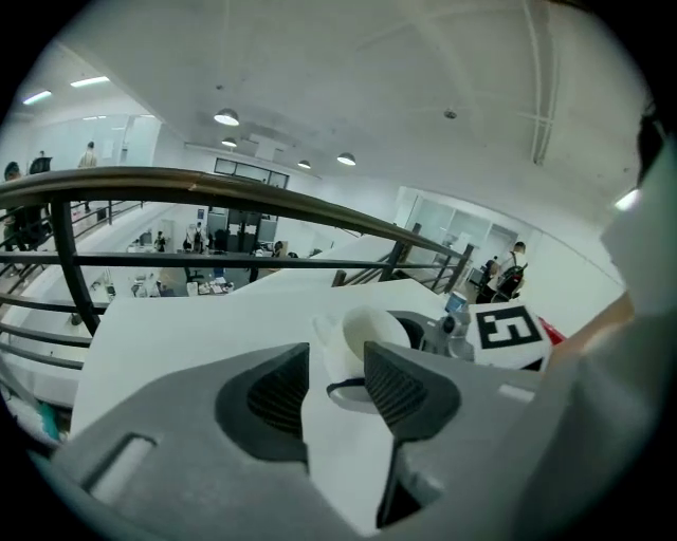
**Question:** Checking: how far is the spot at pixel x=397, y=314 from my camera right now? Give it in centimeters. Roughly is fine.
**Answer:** 20 cm.

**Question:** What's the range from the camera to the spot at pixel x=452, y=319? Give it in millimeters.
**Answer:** 137 mm.

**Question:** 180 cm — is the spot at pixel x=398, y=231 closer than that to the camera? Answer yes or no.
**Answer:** Yes.

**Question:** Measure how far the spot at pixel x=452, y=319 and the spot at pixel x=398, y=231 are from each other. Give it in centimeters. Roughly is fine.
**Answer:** 75 cm.

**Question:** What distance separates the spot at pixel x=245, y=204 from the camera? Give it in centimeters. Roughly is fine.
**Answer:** 37 cm.

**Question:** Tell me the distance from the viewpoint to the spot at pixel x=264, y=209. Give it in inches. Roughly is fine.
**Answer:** 16 in.

